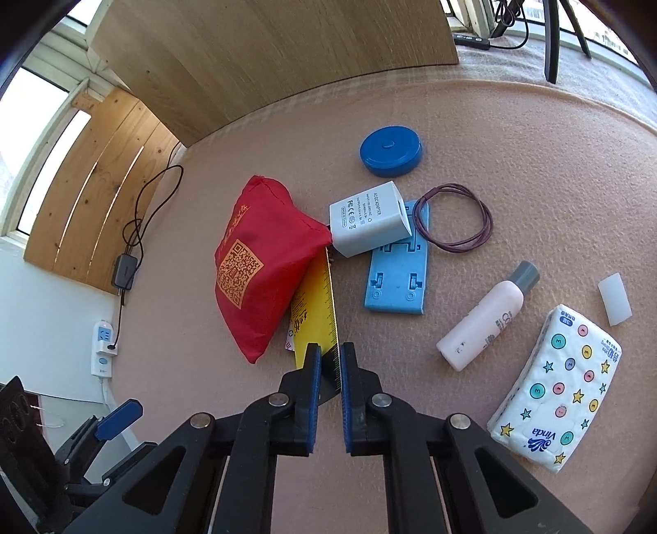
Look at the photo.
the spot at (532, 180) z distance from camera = 4.9 in
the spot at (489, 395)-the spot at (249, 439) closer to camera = the spot at (249, 439)
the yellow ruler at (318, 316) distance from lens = 5.7 in
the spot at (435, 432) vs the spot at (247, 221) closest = the spot at (435, 432)
